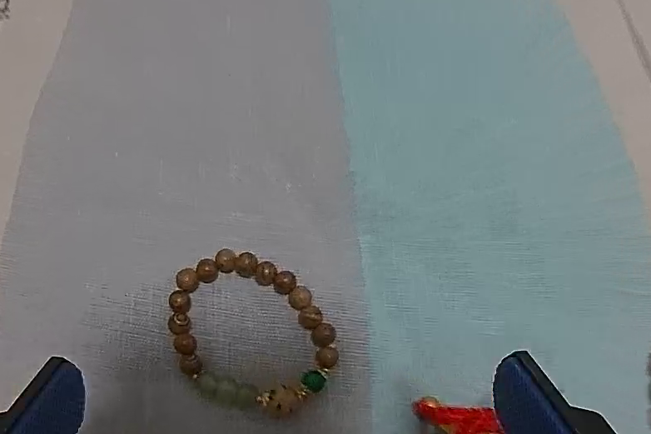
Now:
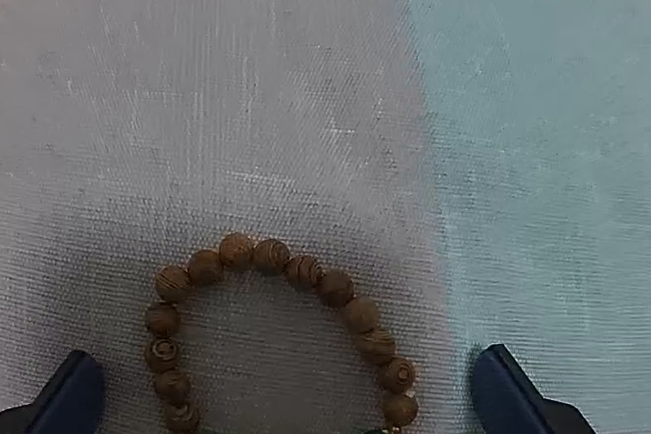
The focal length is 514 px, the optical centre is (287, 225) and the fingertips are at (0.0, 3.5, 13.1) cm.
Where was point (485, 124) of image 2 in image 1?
[391, 177]
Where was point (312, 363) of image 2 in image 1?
[272, 328]
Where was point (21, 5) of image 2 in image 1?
[75, 95]
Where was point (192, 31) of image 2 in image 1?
[197, 117]
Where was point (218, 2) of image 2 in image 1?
[214, 96]
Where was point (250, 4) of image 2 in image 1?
[235, 97]
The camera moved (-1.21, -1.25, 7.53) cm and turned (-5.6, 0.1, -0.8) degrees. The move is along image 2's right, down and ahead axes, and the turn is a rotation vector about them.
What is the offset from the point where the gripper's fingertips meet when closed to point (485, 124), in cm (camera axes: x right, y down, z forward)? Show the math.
In image 1: (391, 177)
Lens distortion: too large to triangulate
Estimated depth ≈ 13.6 cm
Right of the camera ≈ 5.6 cm
Down from the camera ≈ -2.9 cm
From the fingertips = (right, down, depth) - fingertips = (5.6, -2.9, 13.6) - (0.0, 3.5, 13.1) = (5.6, -6.4, 0.5) cm
Between the fingers? no
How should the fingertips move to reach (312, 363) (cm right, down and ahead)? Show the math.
In image 1: (272, 328)
Lens distortion: small
With the camera's turn undone = (272, 328) rotated by (5.6, -0.1, 0.8) degrees = (270, 276)
Parallax in y = 276 - 363 = -87 px
Pixels from centre = 276 - 225 = 51 px
Depth = (focal length * move down - pixels from centre * move ahead) / parallax = (514 * (-1.25) - 51 * 7.53) / (-87) = (-642.5 - 384.03) / (-87) = -1026.53 / (-87) = 11.8 cm
Right of the camera = (x - centre x) * depth / focal length = (312 - 287) * 11.8 / 514 = 0.6 cm
Down from the camera = (y - centre y) * depth / focal length = (363 - 225) * 11.8 / 514 = 3.2 cm
From the fingertips = (right, down, depth) - fingertips = (0.6, 3.2, 11.8) - (0.0, 3.5, 13.1) = (0.6, -0.3, -1.3) cm
Between the fingers? yes
